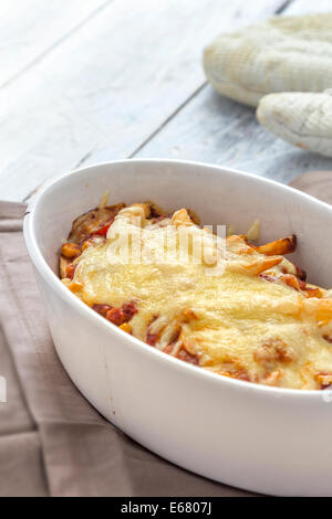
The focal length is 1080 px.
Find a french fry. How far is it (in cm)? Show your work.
Position in the image: (279, 246)
Edges: (257, 251), (296, 242)
Size in the image = √((296 - 257)² + (251 - 242)²) = 40 px
True size ≈ 3.2 cm
Distance from the camera = focal length · true size / size in the image = 1080 · 3.2 / 40 = 86.4 cm
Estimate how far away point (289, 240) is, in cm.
87.6
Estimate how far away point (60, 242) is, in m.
0.882
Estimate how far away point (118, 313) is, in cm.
78.0
